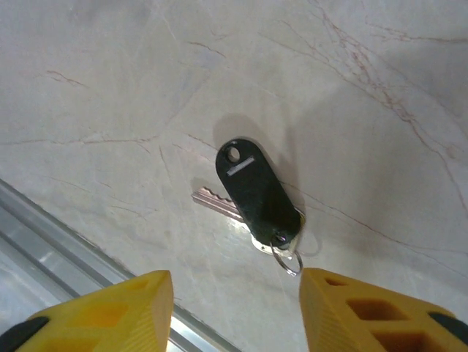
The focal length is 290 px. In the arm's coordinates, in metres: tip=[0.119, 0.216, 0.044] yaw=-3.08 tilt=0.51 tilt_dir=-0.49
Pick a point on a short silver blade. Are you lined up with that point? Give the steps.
Short silver blade: at (214, 201)
Going straight down, the gripper lands at: (267, 246)
Error right in the image ≈ -0.027 m
Error up in the image ≈ 0.016 m
Image right, in the arm's axes = (cos(yaw), sin(yaw)) = (cos(-3.08), sin(-3.08)) = (-0.998, -0.062)
Image up, in the arm's axes = (-sin(yaw), cos(yaw)) = (0.062, -0.998)
Move = error right * image right + error up * image up = -0.027 * (-0.998, -0.062) + 0.016 * (0.062, -0.998) = (0.028, -0.014) m
Goal = tip + move = (0.119, 0.216) + (0.028, -0.014) = (0.147, 0.202) m
Length of the move = sqrt(0.028^2 + (-0.014)^2) = 0.031 m
Lined up (within 0.02 m)? 0.031 >= 0.02, so no
